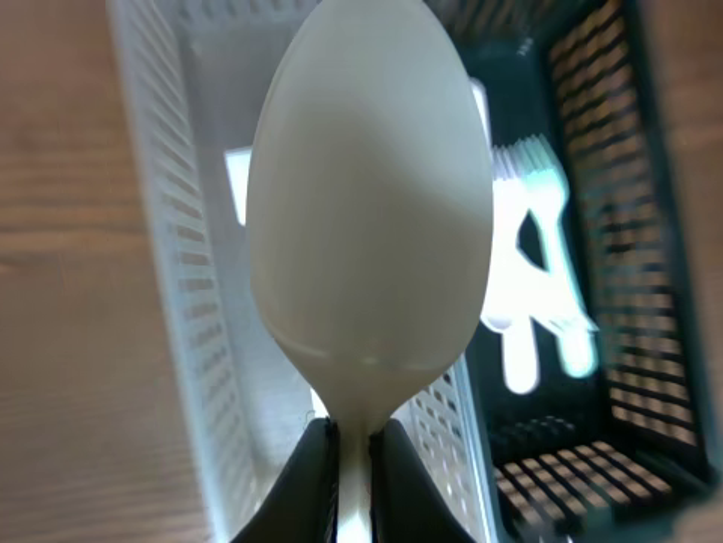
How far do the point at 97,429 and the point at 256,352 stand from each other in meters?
0.10

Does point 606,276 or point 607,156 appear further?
point 606,276

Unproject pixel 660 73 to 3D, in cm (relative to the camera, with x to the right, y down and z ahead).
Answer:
(21.0, -13.9, 34.6)

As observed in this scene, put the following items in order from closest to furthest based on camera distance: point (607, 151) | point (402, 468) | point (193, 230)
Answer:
point (402, 468)
point (193, 230)
point (607, 151)

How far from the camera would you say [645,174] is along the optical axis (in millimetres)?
260

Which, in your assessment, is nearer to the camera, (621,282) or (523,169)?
(621,282)

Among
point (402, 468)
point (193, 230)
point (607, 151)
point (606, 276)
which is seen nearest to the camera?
point (402, 468)

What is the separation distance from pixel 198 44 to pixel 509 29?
19.6cm

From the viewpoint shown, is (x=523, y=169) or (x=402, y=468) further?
(x=523, y=169)

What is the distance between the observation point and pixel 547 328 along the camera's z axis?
12.49 inches

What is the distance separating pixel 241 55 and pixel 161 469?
25.8 centimetres

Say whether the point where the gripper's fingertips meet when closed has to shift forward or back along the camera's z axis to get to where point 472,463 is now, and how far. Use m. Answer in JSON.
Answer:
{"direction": "forward", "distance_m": 0.137}

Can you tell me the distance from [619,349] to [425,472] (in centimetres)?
27.5

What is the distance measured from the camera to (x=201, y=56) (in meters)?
0.30

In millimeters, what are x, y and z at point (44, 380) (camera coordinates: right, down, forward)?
(-187, 64, 282)

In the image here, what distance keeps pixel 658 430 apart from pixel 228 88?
1.072 feet

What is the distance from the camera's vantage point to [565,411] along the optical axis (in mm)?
319

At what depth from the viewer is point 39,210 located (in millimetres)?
283

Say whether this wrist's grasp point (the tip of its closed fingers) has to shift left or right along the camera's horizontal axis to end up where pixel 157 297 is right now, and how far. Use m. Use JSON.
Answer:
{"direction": "left", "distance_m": 0.120}

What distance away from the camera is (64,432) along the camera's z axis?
0.28 meters

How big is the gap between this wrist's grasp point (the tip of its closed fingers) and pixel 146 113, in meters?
0.19

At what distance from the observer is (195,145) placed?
11.66 inches

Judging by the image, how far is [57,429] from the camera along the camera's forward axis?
0.28 meters

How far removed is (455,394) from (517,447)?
115 millimetres

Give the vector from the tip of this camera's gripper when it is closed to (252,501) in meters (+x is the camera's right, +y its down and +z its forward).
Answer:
(-0.059, 0.097, 0.180)

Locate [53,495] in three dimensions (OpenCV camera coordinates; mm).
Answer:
(-182, 132, 282)

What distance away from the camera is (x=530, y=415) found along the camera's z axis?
1.040 feet
